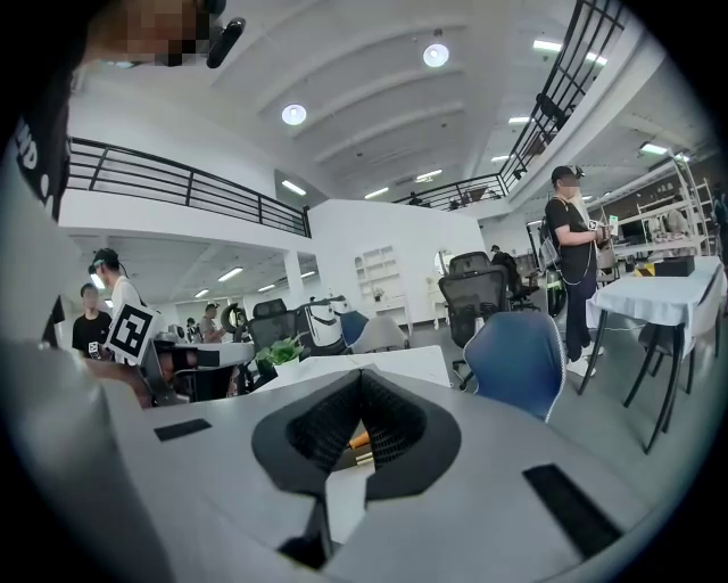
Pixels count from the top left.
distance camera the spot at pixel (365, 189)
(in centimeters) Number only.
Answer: 696.5
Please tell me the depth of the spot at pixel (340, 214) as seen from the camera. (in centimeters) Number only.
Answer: 404.6
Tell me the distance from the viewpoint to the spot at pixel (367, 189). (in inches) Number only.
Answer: 275.1
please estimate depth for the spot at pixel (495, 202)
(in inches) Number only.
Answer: 150.7
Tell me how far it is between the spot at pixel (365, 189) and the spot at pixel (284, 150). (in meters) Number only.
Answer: 3.906
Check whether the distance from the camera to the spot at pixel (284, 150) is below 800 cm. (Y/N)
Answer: Y
